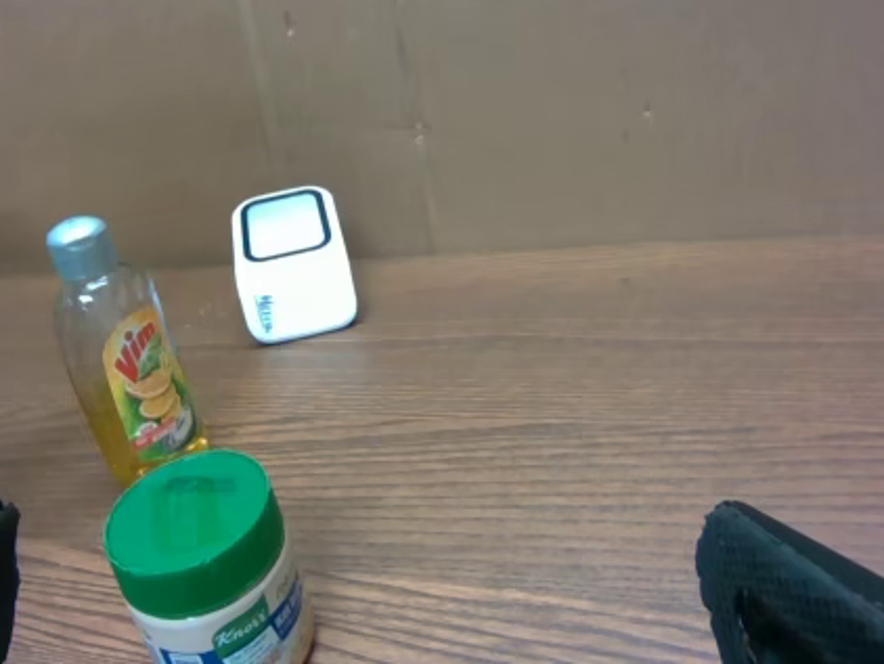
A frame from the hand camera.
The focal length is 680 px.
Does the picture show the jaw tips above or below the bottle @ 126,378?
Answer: In the picture, the jaw tips are below the bottle @ 126,378.
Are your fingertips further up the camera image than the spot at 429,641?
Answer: Yes.
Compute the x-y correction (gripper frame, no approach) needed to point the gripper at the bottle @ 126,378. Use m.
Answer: Move the gripper 0.138 m to the left and 0.130 m down.
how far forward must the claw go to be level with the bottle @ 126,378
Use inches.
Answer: Approx. 9.6 in.
